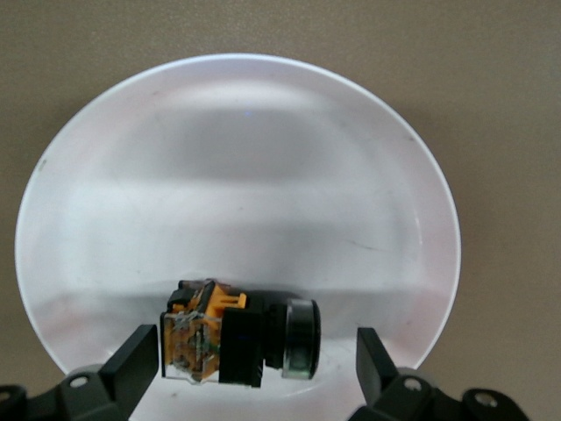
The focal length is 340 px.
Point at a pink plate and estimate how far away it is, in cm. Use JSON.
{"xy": [237, 158], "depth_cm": 14.4}
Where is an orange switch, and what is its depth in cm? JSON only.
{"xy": [232, 343], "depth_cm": 13.8}
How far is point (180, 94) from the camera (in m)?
0.13
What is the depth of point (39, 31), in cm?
12.8
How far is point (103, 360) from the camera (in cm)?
16.2
